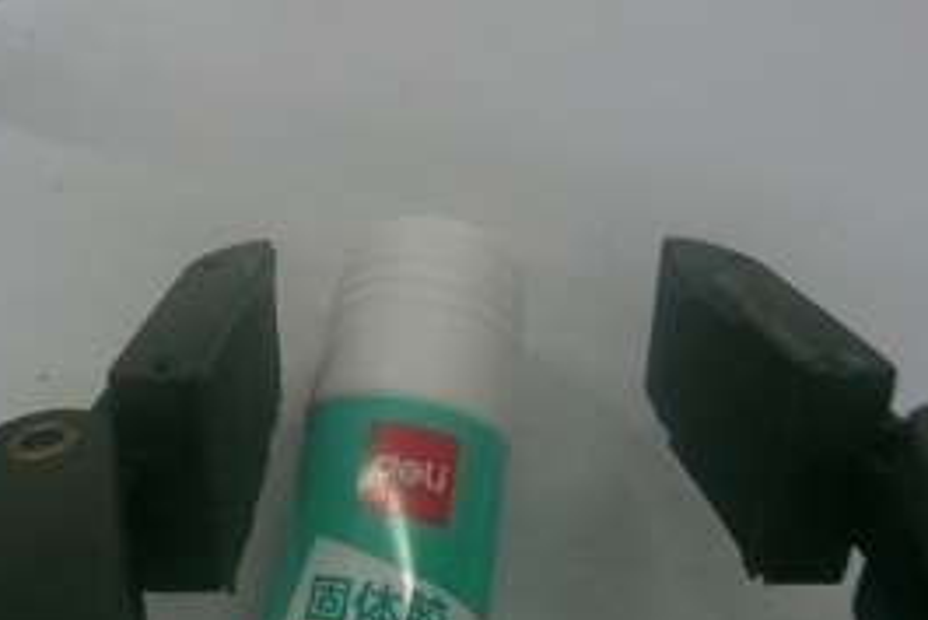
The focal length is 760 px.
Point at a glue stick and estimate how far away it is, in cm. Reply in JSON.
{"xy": [379, 597], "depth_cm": 7.4}
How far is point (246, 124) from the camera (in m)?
0.139
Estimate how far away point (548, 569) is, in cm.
10.2
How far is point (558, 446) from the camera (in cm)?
11.1
